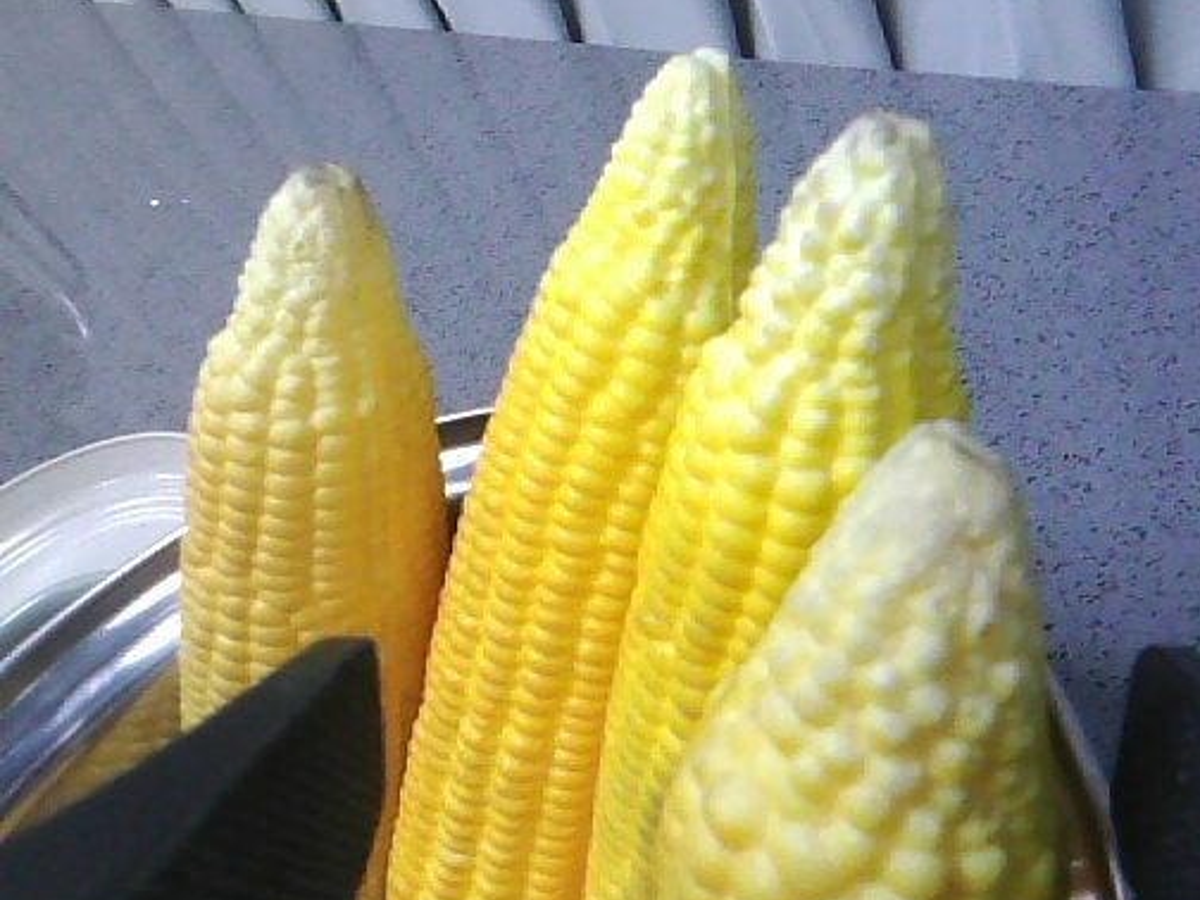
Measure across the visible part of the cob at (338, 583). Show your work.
Real size ≈ 4.5 cm
Edge pixels: (185, 574), (436, 589)
Size in the image = √((436 − 185)² + (589 − 574)²) = 251 px
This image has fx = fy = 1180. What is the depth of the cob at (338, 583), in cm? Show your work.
Depth = focal length × real size / size in the image = 1180 × 4.5 / 251 = 21.2 cm
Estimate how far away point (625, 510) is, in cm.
18.4
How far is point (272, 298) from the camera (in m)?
0.189
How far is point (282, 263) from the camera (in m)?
0.188
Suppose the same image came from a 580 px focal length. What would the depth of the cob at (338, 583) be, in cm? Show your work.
Depth = focal length × real size / size in the image = 580 × 4.5 / 251 = 10.4 cm
